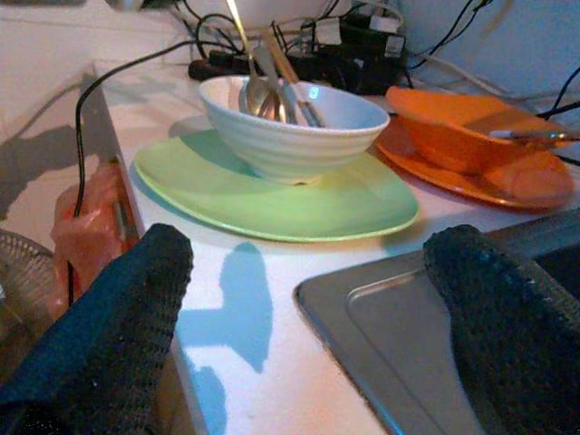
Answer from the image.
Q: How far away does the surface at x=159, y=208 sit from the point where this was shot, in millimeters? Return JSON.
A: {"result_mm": 260}
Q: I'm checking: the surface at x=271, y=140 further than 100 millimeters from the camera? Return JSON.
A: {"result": true}
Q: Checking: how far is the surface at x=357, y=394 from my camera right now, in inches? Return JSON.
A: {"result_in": 6.2}
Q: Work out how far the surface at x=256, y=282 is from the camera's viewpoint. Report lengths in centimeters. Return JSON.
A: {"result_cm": 21.1}
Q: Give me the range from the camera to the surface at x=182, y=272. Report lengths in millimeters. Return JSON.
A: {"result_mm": 91}
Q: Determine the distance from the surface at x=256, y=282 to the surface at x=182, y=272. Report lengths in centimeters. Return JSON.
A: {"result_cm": 12.3}
